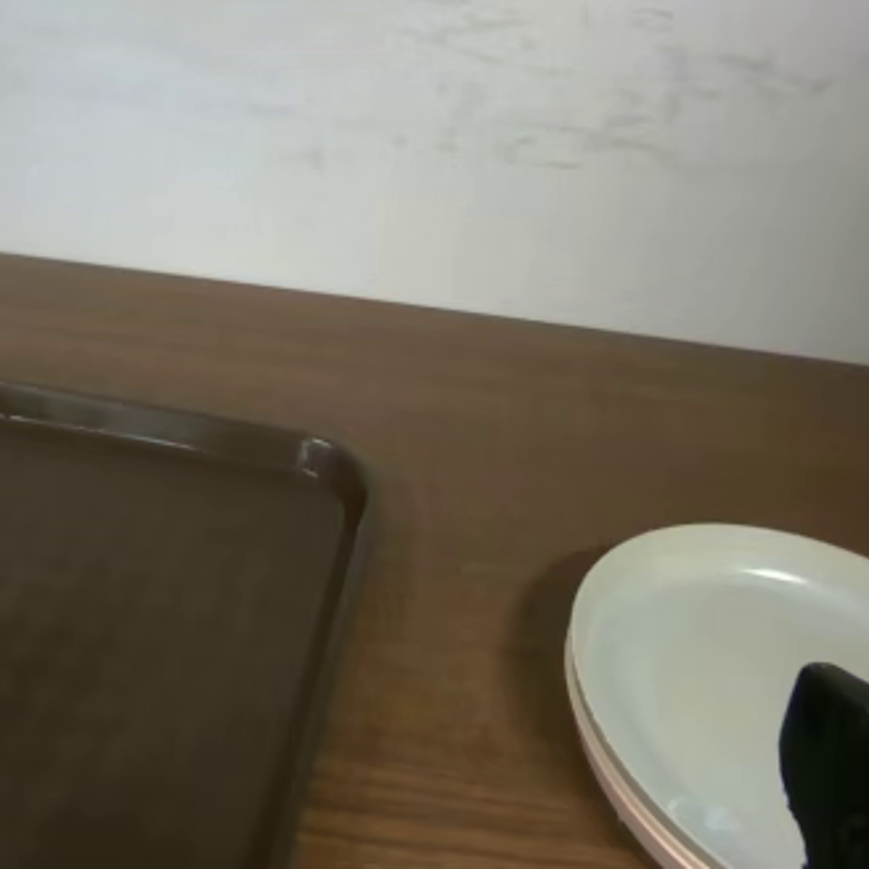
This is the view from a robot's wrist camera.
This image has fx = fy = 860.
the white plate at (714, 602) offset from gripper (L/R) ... right: 14.4 cm
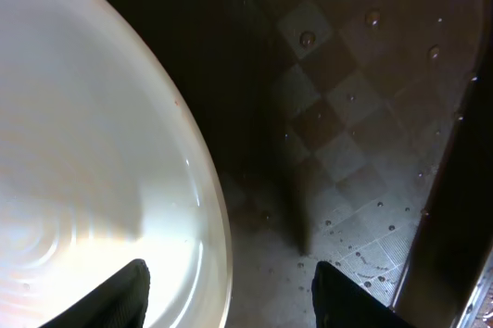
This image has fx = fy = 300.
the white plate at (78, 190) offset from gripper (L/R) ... left: 5.5 cm
